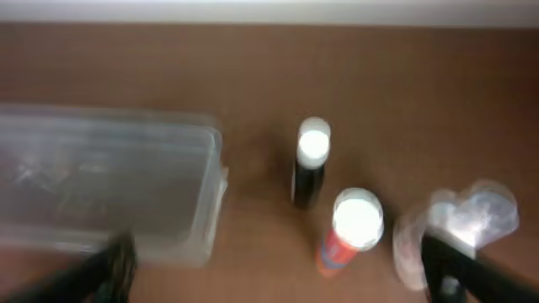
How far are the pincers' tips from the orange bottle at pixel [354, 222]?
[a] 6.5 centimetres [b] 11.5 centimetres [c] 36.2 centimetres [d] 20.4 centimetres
[b]
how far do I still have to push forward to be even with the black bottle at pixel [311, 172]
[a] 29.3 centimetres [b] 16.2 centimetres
[b]
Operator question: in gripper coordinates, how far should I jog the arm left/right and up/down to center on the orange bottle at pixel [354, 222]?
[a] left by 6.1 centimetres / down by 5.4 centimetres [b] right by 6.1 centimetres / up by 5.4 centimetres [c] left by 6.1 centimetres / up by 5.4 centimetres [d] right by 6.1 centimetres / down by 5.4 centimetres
[d]
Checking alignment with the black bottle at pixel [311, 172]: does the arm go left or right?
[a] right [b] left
[a]
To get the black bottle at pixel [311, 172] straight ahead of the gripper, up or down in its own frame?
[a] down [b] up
[a]
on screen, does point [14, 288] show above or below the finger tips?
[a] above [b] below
[b]
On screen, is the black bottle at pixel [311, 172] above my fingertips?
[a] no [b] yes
[b]
